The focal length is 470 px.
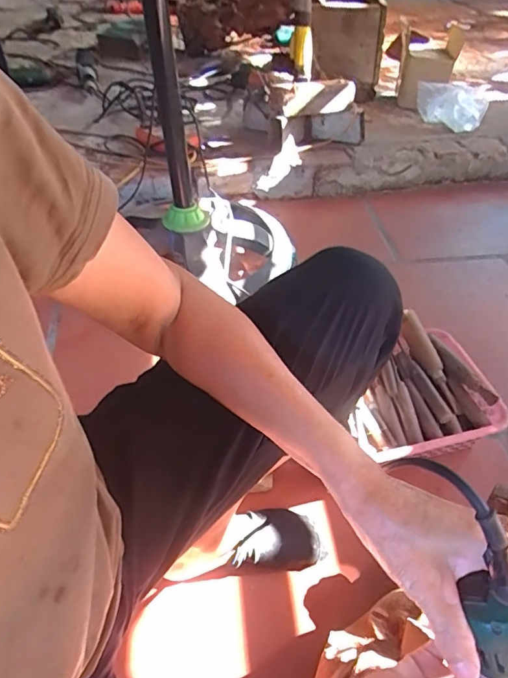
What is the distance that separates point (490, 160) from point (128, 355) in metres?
1.23

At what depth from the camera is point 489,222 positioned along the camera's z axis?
4.096ft

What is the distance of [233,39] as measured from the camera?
2410mm

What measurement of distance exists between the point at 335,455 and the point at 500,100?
7.141ft

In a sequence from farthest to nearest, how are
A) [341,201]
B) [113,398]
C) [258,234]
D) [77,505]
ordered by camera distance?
[341,201] → [258,234] → [113,398] → [77,505]

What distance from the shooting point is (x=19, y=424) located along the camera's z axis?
24.8cm

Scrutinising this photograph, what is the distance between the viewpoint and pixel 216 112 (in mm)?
1734

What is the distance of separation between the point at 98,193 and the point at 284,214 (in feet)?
3.79

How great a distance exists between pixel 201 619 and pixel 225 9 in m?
2.31

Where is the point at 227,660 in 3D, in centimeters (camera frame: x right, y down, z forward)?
(-3.1, 37.8, 50.6)

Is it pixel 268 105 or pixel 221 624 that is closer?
pixel 221 624

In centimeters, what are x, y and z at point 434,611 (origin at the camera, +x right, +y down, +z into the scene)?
(10.3, 15.6, 24.0)

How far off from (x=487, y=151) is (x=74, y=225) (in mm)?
1513

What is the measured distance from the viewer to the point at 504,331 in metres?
0.95

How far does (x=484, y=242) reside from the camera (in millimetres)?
1191

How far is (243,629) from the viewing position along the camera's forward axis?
0.55m

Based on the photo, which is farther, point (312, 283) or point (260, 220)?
point (260, 220)

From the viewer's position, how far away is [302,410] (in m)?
0.33

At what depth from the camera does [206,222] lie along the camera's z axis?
3.618ft

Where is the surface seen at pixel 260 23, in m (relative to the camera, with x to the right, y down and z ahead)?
(0.047, -1.344, 2.280)

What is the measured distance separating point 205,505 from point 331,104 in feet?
4.11

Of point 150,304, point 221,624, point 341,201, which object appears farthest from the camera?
point 341,201

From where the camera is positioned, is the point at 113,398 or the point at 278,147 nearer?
the point at 113,398
